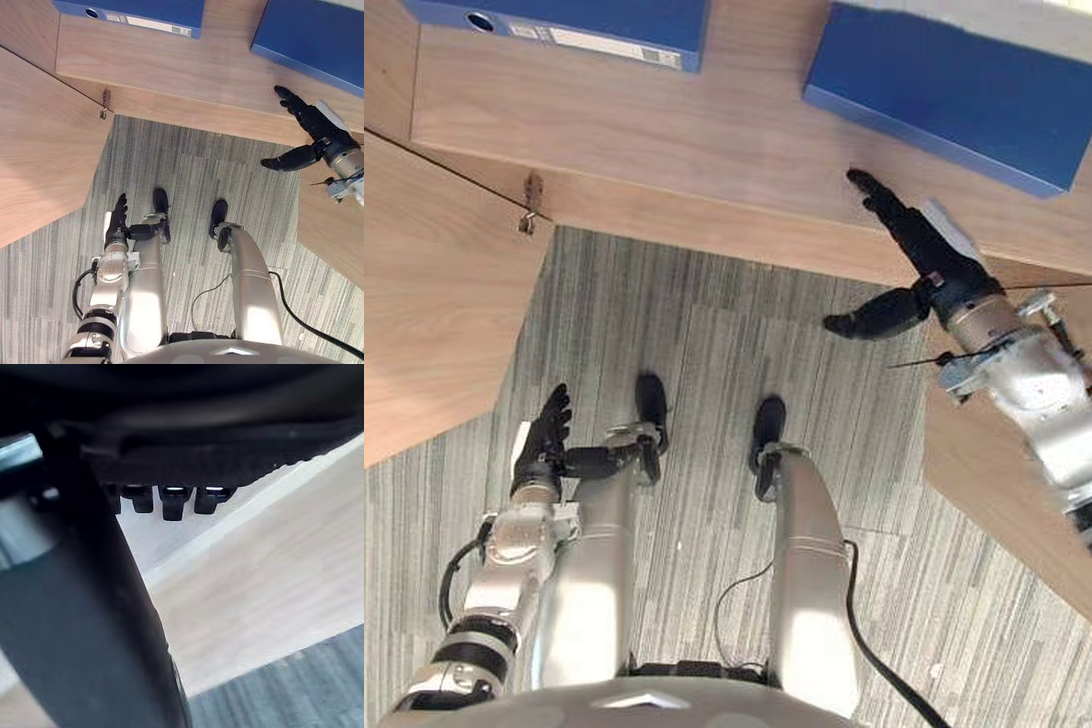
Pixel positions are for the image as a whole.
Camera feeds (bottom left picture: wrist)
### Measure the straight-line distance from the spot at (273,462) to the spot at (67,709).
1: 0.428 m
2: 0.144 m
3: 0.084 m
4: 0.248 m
3

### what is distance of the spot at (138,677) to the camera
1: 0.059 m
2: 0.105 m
1

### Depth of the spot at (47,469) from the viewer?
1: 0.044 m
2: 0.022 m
1

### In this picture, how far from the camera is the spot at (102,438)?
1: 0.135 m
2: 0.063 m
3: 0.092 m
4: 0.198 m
2

